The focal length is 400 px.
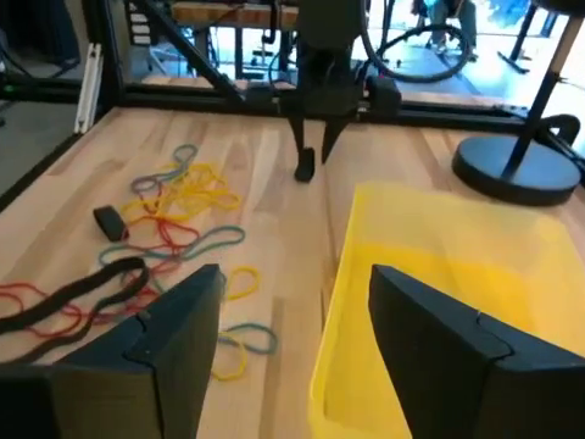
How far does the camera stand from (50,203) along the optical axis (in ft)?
1.471

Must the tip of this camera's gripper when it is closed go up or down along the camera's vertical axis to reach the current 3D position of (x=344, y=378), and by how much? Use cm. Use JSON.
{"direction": "down", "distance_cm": 10.1}

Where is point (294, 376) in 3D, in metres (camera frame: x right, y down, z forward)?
(0.001, 0.118, 0.300)

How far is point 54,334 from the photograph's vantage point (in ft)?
1.010

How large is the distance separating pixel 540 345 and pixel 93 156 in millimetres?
584

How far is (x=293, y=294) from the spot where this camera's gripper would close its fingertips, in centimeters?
26.1

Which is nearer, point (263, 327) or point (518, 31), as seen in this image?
point (263, 327)

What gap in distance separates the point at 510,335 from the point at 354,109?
42.7cm

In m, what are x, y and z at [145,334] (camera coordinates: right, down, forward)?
(-0.024, 0.019, 0.064)

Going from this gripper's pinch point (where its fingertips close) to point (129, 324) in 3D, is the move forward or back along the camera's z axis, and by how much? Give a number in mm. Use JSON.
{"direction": "back", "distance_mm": 43}

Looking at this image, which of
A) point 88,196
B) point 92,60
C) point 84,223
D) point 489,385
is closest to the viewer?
point 489,385

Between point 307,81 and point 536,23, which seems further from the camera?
point 536,23

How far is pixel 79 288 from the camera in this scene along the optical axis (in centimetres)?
34.8

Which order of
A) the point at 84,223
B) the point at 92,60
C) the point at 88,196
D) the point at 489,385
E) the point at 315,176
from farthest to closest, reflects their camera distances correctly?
the point at 92,60, the point at 315,176, the point at 88,196, the point at 84,223, the point at 489,385

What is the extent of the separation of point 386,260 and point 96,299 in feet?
0.919

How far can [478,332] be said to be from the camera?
73mm

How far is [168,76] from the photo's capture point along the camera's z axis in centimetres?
78.1

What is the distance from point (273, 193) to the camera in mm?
499

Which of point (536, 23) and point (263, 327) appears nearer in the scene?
point (263, 327)

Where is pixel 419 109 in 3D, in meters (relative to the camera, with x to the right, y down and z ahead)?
(0.226, -0.197, 0.725)

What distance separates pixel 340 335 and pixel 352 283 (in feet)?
0.210

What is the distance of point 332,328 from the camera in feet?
0.932

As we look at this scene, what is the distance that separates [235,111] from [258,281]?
1.337 feet

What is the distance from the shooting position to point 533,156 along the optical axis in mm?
568

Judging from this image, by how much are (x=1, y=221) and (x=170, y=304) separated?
45.1cm

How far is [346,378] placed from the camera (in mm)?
302

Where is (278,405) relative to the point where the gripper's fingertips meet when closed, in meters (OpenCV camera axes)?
(-0.013, 0.113, 0.171)
